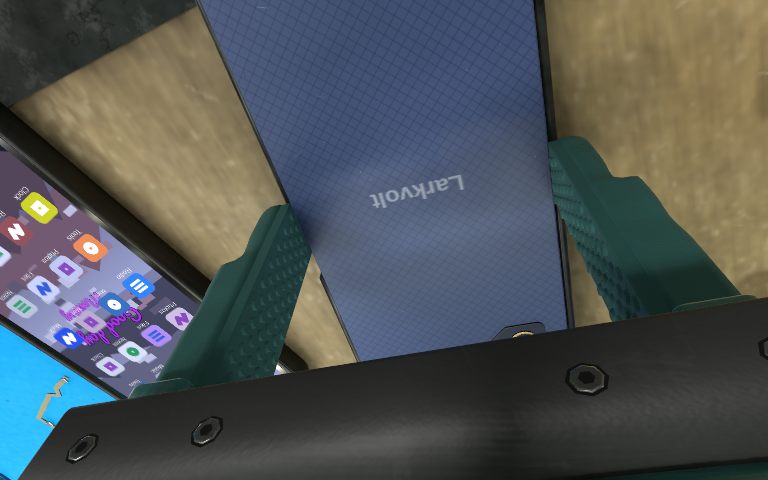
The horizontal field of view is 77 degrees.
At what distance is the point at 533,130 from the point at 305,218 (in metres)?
0.074

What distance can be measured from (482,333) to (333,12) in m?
0.120

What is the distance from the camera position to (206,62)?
14.3cm

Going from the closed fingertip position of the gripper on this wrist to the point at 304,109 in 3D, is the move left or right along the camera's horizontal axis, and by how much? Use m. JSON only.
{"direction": "left", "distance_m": 0.034}

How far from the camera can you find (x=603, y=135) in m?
0.148

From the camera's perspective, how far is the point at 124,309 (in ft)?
0.617

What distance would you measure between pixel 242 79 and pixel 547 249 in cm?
10.7

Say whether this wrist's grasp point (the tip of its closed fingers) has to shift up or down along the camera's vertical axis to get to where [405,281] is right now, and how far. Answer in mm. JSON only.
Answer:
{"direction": "down", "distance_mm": 27}

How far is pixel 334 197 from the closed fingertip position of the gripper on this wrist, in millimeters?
27

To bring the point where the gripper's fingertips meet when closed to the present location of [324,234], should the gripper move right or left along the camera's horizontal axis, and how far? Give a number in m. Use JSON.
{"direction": "left", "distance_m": 0.031}

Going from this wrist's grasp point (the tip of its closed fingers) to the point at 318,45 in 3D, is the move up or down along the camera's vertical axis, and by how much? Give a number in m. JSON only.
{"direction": "up", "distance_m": 0.038}

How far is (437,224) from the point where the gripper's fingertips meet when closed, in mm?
10

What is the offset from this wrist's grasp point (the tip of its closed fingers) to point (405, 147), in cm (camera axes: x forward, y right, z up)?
(-1.2, -0.5, 1.4)

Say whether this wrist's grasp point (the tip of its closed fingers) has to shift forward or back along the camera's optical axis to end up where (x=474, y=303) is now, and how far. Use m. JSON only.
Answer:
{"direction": "forward", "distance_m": 0.019}

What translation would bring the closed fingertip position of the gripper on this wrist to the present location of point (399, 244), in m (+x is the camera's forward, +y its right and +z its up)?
(0.007, -0.006, -0.014)

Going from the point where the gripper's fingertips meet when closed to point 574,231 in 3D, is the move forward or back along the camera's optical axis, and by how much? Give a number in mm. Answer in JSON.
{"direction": "back", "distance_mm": 28}

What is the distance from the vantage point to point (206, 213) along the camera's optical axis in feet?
0.568

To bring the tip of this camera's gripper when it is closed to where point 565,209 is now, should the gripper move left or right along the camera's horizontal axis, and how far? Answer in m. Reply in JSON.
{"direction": "right", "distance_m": 0.039}

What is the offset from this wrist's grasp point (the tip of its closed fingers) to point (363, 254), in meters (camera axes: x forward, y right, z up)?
(0.010, -0.018, -0.017)

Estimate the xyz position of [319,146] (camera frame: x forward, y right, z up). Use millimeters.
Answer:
(141, -19, 28)
